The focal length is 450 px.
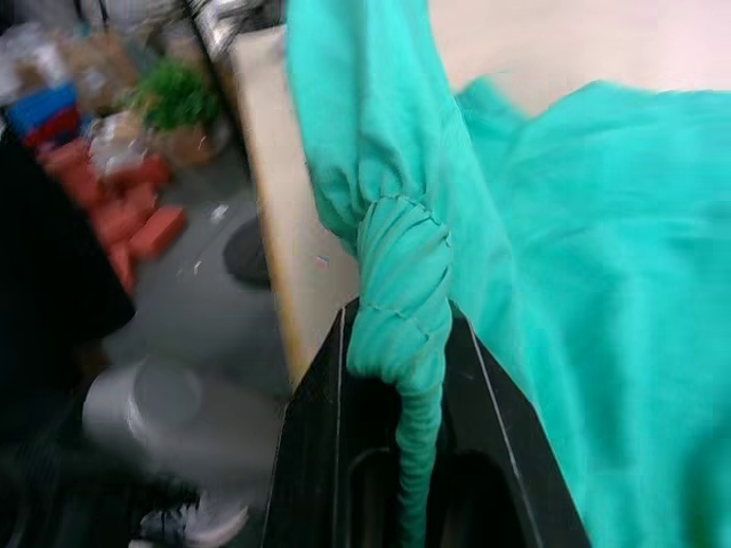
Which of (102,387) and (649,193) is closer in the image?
(649,193)

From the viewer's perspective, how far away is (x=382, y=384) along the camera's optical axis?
0.201 ft

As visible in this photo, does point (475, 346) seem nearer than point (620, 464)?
Yes

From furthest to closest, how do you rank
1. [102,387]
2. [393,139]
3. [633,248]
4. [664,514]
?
1. [102,387]
2. [633,248]
3. [664,514]
4. [393,139]

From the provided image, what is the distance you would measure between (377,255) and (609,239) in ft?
0.59

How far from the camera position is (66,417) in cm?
37.2

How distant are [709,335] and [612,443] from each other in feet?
0.21

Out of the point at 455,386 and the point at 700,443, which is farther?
the point at 700,443

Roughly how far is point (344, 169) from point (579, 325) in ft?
0.43

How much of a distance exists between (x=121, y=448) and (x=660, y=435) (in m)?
0.37

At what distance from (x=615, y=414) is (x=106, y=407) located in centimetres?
37.0

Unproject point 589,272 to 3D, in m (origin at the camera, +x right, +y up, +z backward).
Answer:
(0.101, -0.001, -0.200)

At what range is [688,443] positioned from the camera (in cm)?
15.2

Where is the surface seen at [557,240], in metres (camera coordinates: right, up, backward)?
(0.094, 0.015, -0.220)

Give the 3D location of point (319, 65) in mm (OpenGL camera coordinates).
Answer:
(-13, 57, -125)

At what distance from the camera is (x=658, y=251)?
8.20 inches

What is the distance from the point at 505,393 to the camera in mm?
65

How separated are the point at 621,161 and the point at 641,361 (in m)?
0.13

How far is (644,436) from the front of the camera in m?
0.15

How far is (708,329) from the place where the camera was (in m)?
0.18

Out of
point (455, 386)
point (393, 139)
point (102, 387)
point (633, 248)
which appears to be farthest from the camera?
point (102, 387)

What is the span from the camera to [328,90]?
119 mm

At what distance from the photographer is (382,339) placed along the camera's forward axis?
0.06 meters
